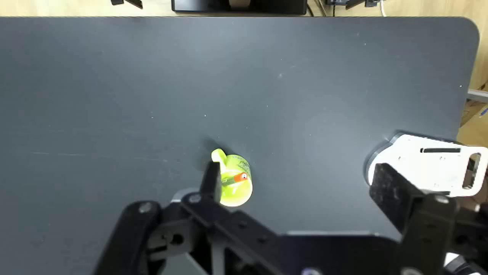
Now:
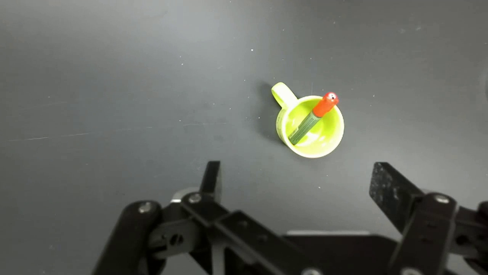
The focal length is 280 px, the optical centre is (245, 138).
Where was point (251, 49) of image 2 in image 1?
[204, 115]
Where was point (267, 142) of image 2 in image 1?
hidden
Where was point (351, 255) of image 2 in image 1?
on the gripper
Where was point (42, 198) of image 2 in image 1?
[41, 194]
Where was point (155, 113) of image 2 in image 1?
[129, 148]
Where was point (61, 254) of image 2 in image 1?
[54, 232]
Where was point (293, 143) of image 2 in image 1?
[224, 186]
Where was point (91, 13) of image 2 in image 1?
[84, 70]
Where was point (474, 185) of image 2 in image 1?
[343, 223]
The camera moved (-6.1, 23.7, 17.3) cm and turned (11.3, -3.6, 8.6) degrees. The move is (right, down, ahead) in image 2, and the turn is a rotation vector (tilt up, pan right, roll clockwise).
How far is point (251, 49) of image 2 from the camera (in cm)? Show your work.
In image 1: (204, 115)
Lens distortion: small
Corrected for the turn = (204, 115) rotated by (-11.3, 3.6, -8.6) degrees = (223, 175)
Shift in y = 175 - 49 = 126 px
Pixels from centre = 175 - 138 = 37 px
Depth = (focal length × move down - pixels from centre × move ahead) / shift = (280 × 23.7 - 37 × 17.3) / 126 = (6636 - 640.1) / 126 = 5995.9 / 126 = 47.6 cm
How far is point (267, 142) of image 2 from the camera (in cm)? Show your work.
In image 1: hidden, so can't triangulate
Estimated depth ≈ 49.0 cm
